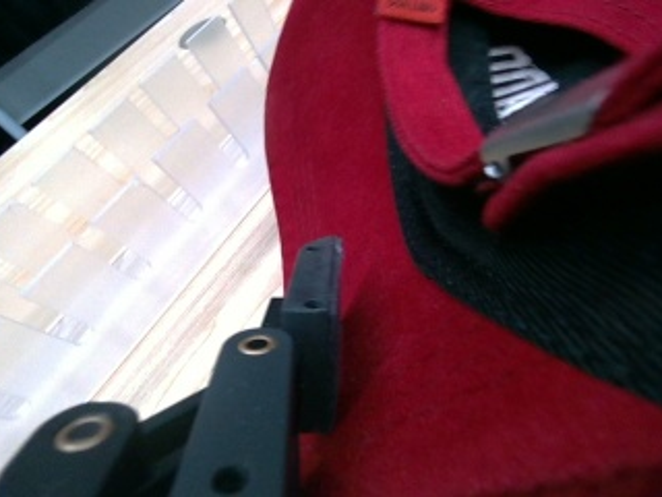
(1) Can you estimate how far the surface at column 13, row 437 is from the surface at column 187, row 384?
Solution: About 7.3cm.
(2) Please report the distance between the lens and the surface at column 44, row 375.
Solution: About 21.8cm.
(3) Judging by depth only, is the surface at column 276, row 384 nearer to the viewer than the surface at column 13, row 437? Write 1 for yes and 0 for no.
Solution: 1
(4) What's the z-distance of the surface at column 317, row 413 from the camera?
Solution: About 8.3cm.
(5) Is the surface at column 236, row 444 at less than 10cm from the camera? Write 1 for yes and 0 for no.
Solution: 1
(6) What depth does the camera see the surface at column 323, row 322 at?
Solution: About 8.1cm.
